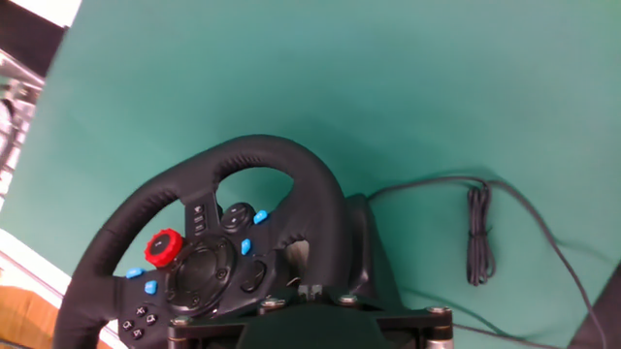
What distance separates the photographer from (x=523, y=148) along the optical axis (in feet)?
1.461

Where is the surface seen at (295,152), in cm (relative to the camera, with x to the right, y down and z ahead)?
(-1.7, -2.5, 39.0)

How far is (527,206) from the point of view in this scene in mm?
452

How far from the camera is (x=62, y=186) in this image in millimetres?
569

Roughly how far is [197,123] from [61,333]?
25.7cm

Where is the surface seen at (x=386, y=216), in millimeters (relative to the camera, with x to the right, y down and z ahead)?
(81, 40, 488)

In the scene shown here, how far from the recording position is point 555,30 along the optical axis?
42.5cm

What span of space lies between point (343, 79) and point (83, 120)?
0.330 meters

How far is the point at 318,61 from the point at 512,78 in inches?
7.87

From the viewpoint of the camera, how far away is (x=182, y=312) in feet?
1.153

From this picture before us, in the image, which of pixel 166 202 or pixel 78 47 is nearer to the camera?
pixel 166 202

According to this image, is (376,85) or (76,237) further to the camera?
(76,237)

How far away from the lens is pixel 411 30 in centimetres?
45.6

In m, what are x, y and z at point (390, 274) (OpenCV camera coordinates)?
(0.078, 0.096, 0.448)

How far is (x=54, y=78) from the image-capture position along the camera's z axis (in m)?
0.549

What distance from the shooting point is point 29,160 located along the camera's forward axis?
1.884 ft

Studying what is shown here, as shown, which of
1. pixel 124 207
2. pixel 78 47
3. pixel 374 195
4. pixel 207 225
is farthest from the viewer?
pixel 78 47

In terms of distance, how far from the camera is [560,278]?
45.5cm

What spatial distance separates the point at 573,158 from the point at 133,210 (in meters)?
0.440

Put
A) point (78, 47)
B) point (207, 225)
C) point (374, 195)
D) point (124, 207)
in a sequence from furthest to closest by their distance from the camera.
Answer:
point (78, 47), point (374, 195), point (124, 207), point (207, 225)

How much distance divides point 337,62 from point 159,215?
0.968 ft

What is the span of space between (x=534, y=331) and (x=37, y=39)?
0.669 meters

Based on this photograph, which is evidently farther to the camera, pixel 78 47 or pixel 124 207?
pixel 78 47
